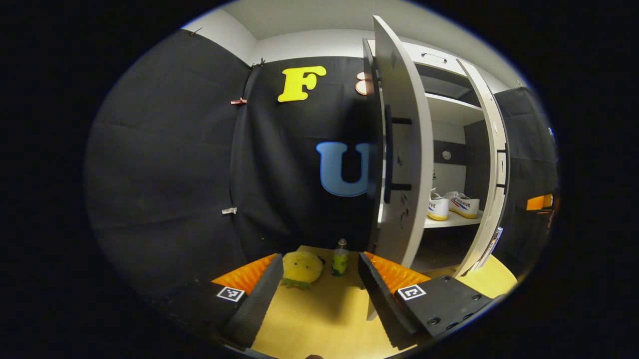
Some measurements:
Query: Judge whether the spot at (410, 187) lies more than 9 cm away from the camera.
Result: Yes.
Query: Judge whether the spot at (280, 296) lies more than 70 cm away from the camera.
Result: No.
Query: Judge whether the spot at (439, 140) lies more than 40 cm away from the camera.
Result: Yes.
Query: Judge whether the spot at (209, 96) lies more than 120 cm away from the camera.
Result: No.
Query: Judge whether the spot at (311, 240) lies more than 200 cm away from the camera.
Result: No.
